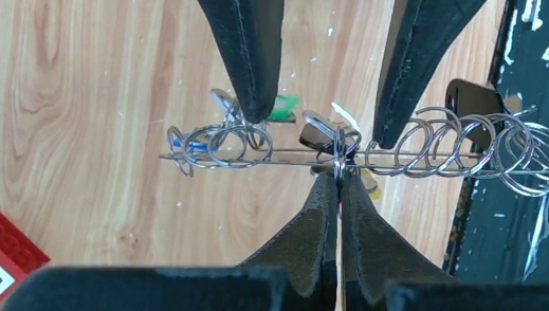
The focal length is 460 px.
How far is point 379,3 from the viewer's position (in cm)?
35.9

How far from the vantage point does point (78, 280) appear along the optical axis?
0.121 feet

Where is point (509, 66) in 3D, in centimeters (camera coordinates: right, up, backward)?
(19.7, 7.5, -35.7)

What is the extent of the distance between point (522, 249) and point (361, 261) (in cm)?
37.4

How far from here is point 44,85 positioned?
403 mm

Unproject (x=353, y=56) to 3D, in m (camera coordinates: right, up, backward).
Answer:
(0.066, 0.082, -0.370)

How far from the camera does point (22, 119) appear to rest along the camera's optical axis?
41.2 centimetres

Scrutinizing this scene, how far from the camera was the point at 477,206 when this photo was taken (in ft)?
1.26

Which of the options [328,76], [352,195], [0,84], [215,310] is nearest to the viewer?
[215,310]

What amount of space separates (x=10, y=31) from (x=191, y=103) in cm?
15.5

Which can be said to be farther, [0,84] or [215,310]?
[0,84]

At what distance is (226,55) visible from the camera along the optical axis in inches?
3.88

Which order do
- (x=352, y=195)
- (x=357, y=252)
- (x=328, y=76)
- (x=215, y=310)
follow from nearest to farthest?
(x=215, y=310) < (x=357, y=252) < (x=352, y=195) < (x=328, y=76)

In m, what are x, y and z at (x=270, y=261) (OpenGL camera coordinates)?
(0.000, -0.018, -0.081)

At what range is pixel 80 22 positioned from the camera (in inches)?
15.33

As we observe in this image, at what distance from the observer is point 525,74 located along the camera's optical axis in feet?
1.17

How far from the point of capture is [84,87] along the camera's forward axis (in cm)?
40.0

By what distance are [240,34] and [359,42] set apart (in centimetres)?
29.5

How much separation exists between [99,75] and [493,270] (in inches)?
14.88

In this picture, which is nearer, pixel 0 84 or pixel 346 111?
pixel 346 111

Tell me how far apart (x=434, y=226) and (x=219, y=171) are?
0.19 m

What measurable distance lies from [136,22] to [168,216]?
16.4 cm
